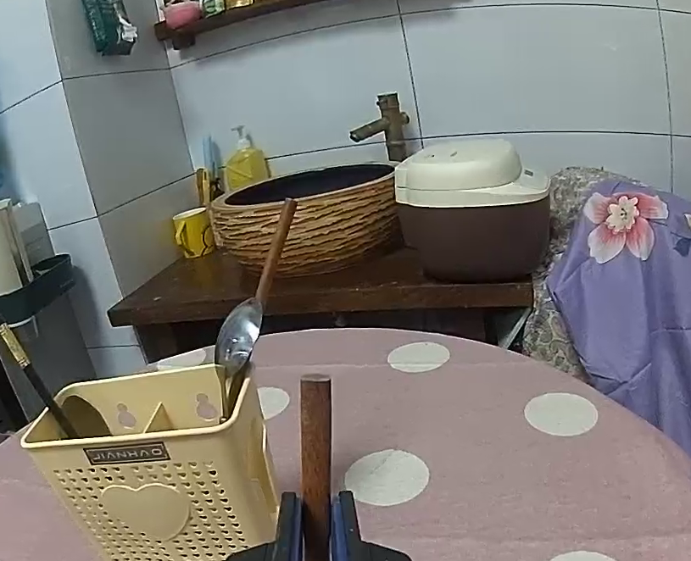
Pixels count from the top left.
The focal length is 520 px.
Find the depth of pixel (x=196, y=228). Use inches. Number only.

47.1

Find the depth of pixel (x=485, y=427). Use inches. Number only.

17.6

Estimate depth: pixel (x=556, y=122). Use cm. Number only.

107.8

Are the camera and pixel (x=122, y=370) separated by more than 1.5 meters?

No

